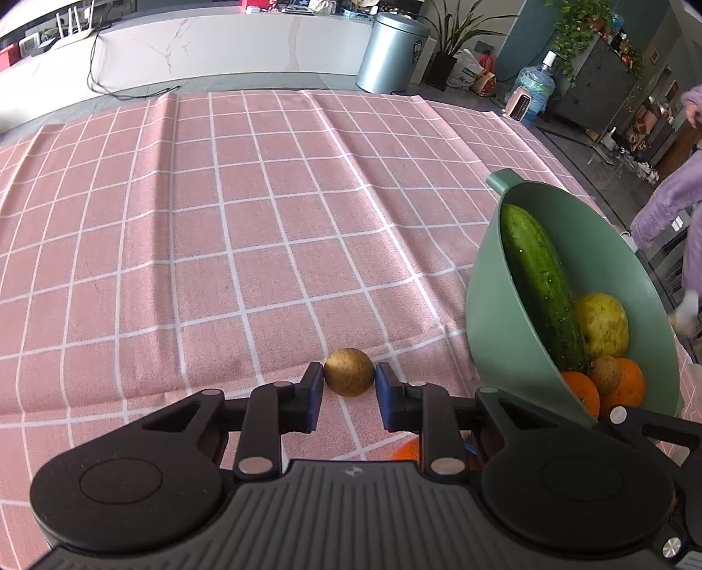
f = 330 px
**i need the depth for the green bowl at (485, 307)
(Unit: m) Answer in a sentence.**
The green bowl at (485, 307) lies at roughly 0.159 metres from the camera.

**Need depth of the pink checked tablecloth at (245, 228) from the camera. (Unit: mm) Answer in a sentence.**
The pink checked tablecloth at (245, 228) is at a depth of 210 millimetres.

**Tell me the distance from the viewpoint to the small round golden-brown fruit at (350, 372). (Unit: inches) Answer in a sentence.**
Seen from the camera, the small round golden-brown fruit at (350, 372) lies at a depth of 5.6 inches.

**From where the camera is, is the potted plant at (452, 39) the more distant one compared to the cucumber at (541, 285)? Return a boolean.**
True

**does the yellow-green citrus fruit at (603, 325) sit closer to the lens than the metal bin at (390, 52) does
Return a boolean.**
True

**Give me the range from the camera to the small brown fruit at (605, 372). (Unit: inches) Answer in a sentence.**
From the viewpoint of this photo, the small brown fruit at (605, 372) is 5.9 inches away.

